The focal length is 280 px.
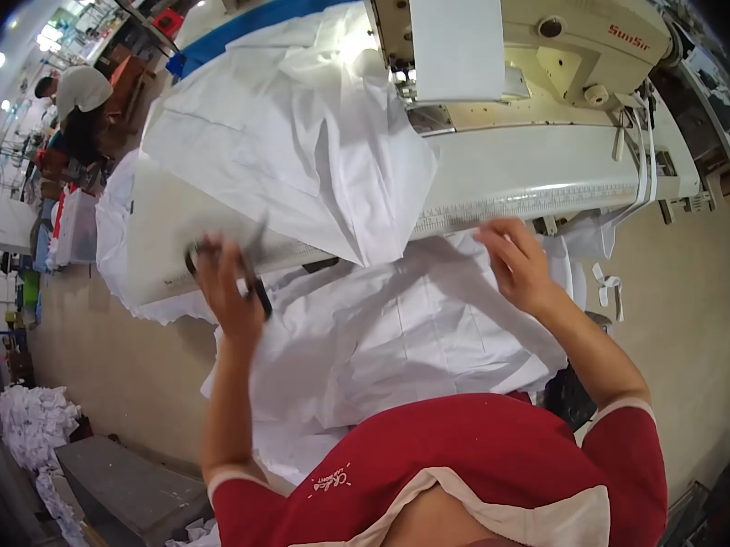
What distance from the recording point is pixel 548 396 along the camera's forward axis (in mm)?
508

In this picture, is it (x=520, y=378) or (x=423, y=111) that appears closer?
(x=520, y=378)

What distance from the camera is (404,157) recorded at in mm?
328

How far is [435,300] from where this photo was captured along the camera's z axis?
40.5 centimetres

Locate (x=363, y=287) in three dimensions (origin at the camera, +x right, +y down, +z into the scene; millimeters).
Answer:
(-3, 24, 470)

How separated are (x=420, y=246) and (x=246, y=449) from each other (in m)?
0.405

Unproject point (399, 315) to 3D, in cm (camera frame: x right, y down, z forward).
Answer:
(4.9, 6.1, 40.3)

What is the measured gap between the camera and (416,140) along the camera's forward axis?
12.78 inches

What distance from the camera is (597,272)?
860 mm

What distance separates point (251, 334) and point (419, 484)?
9.84 inches

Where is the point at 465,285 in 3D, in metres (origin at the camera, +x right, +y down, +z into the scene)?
(0.145, 0.017, 0.392)

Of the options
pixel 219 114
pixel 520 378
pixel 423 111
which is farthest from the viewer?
pixel 219 114

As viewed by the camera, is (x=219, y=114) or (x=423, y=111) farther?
(x=219, y=114)

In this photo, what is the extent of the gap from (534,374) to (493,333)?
0.086m

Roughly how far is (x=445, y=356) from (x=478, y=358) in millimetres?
45

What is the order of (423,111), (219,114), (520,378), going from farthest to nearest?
1. (219,114)
2. (423,111)
3. (520,378)

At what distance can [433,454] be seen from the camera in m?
0.203

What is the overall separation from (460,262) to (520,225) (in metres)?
0.149

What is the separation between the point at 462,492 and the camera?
159mm

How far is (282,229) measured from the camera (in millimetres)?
356

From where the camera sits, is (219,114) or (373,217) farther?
(219,114)

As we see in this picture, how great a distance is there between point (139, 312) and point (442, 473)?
4.140 ft

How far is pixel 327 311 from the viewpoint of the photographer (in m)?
0.507
